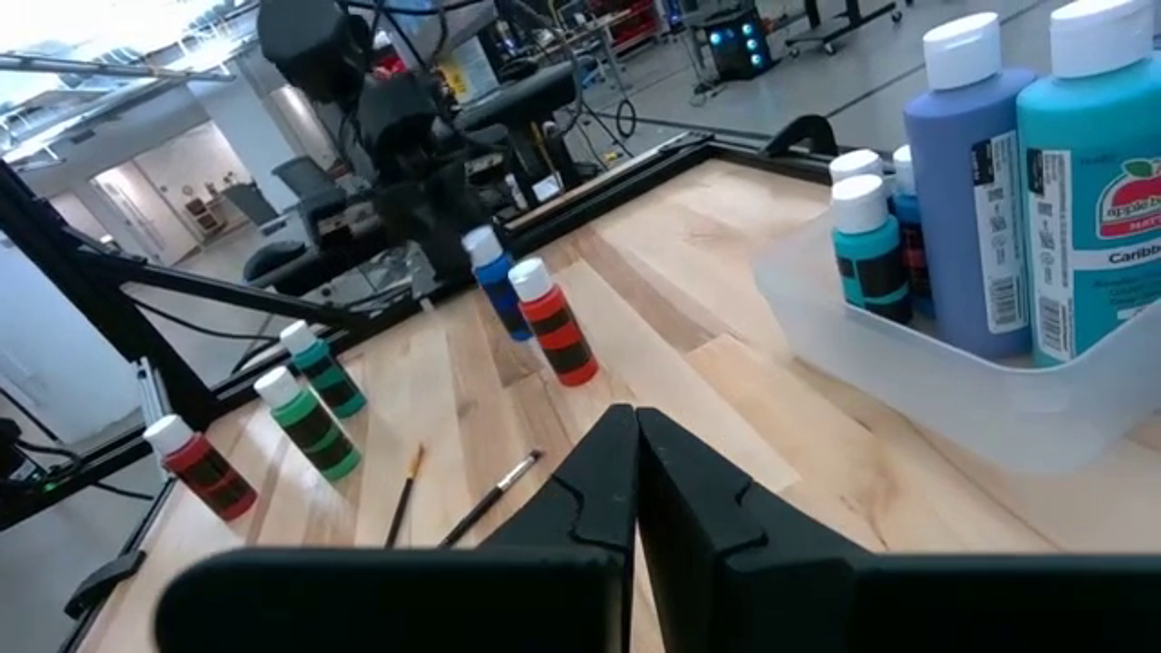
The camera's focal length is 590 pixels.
the red bottle at (x=546, y=309) width, estimated ... 1.2 inches.
the red bottle at (x=546, y=309) end-to-end length ... 4.1 inches.
the tall blue bottle at (x=481, y=243) compared to the white cap at (x=962, y=44), nearer ... The white cap.
the tall purplish bottle at (x=962, y=116) z-depth ... 9.8 inches.
